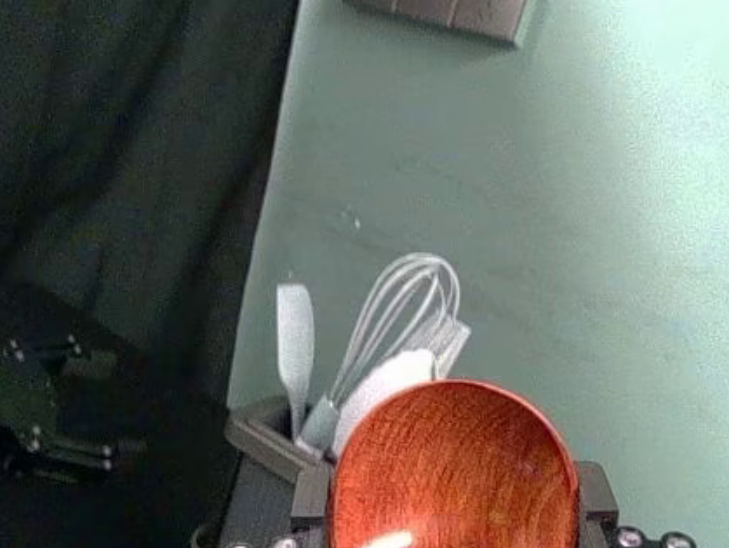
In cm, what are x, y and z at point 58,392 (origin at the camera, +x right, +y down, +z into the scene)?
(-28.4, 11.0, 65.8)

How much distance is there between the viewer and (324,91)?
1004 mm

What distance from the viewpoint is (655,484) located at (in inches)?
31.57

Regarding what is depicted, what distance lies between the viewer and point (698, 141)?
2.470ft

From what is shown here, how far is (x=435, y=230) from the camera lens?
925 millimetres

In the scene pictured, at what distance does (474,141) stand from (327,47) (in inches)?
10.84

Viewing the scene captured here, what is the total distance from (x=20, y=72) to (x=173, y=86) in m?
0.199

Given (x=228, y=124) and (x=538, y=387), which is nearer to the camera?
(x=538, y=387)

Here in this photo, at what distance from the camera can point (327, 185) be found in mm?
1010

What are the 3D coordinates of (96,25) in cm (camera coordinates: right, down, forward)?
(-32.2, -30.0, 82.4)

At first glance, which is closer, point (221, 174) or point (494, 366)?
point (494, 366)

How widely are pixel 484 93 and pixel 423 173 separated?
0.134 meters

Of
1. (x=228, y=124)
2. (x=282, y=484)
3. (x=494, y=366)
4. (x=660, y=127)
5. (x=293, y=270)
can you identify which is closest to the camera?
(x=282, y=484)

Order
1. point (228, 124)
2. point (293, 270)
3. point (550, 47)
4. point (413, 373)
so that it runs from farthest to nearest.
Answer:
point (293, 270) → point (228, 124) → point (550, 47) → point (413, 373)

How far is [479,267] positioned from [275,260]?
0.335 metres

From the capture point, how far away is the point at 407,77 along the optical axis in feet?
3.062

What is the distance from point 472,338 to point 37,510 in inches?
22.01

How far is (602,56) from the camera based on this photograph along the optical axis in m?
0.800

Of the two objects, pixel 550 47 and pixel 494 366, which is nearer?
pixel 550 47

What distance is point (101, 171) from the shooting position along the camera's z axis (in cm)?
92.4

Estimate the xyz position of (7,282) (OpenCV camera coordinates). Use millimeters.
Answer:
(-447, 10, 883)

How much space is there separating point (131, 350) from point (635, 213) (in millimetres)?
608

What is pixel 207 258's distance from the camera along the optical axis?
3.261 feet
